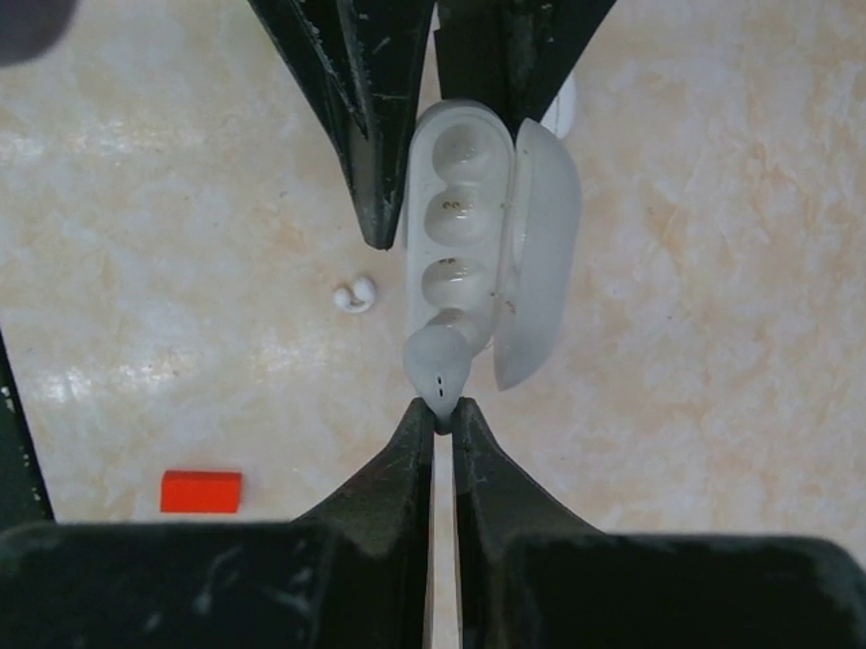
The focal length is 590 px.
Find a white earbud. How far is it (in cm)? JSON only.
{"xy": [353, 300], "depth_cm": 39.8}
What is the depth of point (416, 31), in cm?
10.7
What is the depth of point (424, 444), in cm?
11.0
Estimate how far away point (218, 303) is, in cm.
38.0
